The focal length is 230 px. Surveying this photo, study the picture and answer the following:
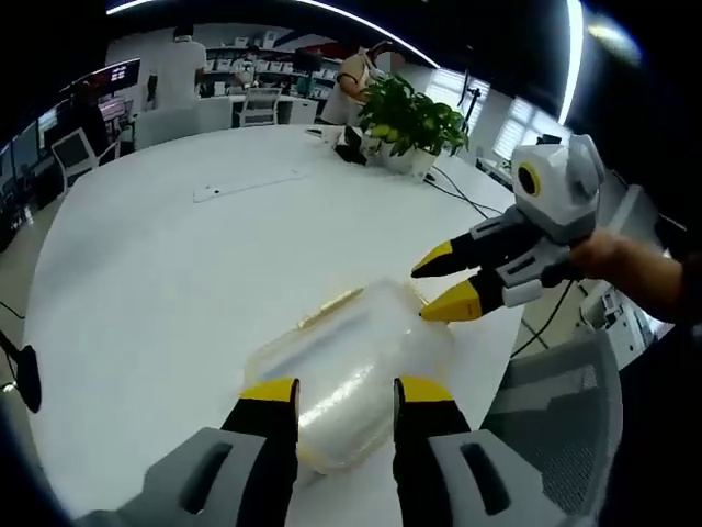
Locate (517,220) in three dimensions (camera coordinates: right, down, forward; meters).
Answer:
(0.154, -0.047, 0.168)

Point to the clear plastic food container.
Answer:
(346,368)

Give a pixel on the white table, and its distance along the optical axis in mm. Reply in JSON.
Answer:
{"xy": [165, 275], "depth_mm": 240}

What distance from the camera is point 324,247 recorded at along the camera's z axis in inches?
13.96

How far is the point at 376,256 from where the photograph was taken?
371 millimetres

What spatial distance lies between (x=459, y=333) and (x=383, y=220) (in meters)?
0.27

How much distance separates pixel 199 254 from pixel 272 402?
0.28 meters

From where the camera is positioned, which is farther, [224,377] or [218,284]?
[218,284]

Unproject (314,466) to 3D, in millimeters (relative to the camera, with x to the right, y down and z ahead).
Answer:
(-28, 162, 142)

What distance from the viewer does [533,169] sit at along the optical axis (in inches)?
4.40

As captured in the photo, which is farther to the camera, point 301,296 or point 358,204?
point 358,204

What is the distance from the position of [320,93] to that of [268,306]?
536.1 cm

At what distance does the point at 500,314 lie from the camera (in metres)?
0.35

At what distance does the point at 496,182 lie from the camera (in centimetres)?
134.6

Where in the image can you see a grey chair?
[559,423]

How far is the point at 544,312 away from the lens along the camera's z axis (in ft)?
6.18

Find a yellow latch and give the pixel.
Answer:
(329, 310)

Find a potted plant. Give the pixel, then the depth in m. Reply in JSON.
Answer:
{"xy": [411, 115], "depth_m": 0.558}

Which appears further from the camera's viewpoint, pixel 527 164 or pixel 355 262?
pixel 355 262

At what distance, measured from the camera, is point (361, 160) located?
2.281 feet

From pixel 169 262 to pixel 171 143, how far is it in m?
0.71

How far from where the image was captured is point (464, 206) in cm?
67.4
